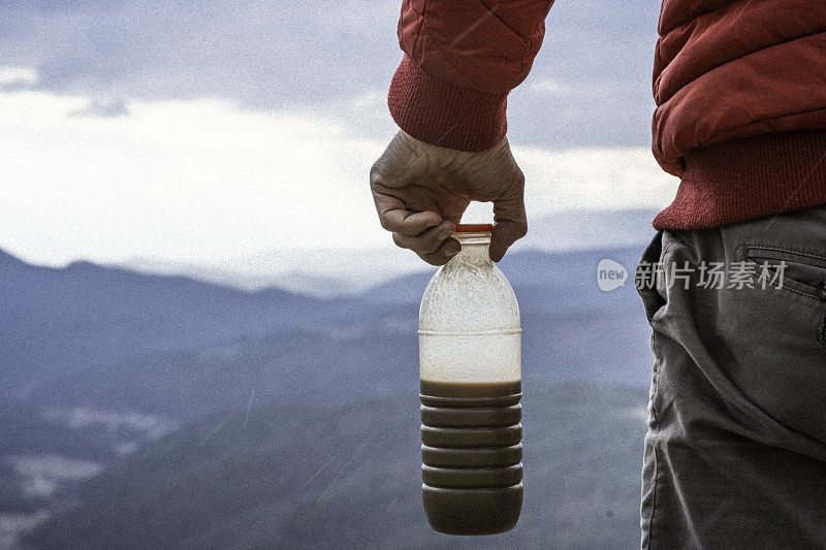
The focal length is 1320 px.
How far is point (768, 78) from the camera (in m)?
0.730
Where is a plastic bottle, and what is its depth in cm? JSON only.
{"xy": [472, 394], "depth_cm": 101.5}
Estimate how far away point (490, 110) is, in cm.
89.7
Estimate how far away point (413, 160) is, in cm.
92.1
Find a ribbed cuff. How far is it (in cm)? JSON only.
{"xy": [445, 110], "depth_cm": 89.0}
